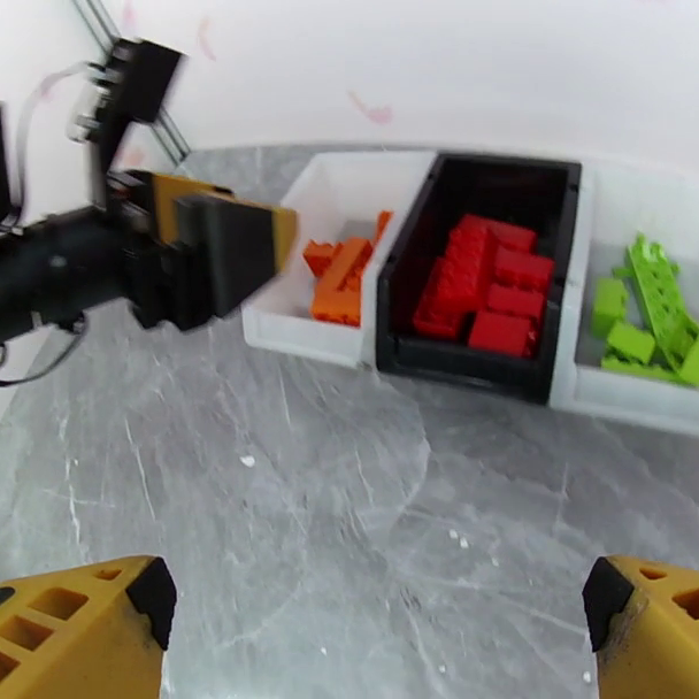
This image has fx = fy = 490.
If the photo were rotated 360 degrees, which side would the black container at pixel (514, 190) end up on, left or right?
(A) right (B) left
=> A
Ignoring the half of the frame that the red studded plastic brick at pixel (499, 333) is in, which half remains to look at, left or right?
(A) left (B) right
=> A
